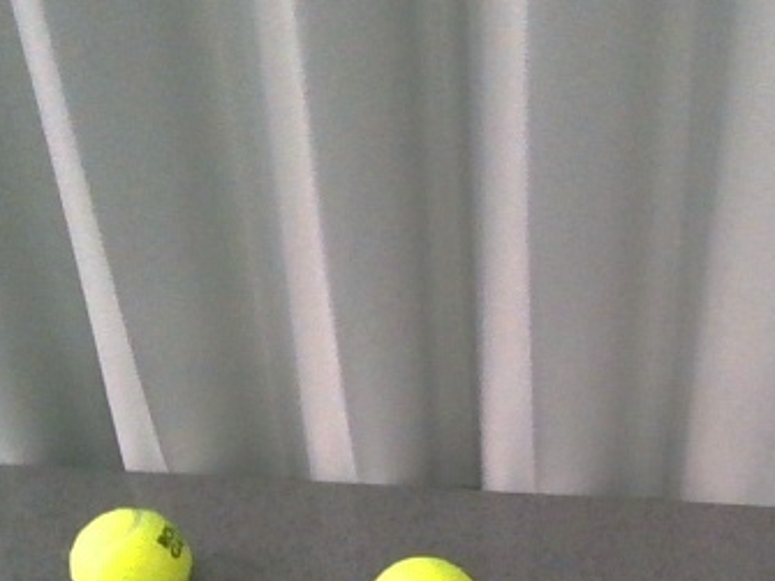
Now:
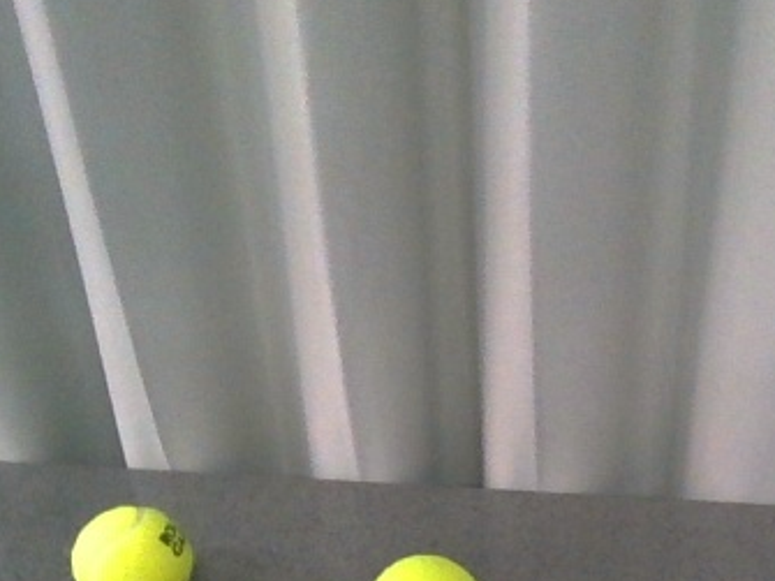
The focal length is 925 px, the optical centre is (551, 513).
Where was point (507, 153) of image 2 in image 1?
[505, 156]
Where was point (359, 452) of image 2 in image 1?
[358, 454]
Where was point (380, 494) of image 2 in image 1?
[378, 496]
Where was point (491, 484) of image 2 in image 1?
[489, 487]
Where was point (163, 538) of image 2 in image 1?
[161, 540]
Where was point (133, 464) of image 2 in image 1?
[131, 466]
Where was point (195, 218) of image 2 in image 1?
[193, 221]
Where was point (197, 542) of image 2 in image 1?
[195, 544]
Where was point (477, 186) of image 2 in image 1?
[475, 189]
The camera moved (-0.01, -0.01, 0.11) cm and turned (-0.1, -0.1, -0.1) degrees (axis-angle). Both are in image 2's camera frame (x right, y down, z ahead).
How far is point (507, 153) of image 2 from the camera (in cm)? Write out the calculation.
Match in image 1: (505, 156)
Lens distortion: small
With the camera's turn undone = (505, 156) rotated by (0.1, 0.1, 0.1) degrees = (507, 154)
Disparity in y = 154 − 153 = 1 px, too small to triangulate
Depth ≈ 58.5 cm
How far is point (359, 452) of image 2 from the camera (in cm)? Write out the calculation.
Match in image 1: (358, 454)
Lens distortion: small
With the camera's turn undone = (358, 454) rotated by (0.1, 0.1, 0.1) degrees = (360, 452)
Disparity in x = 360 − 359 = 1 px, too small to triangulate
Depth ≈ 71.9 cm
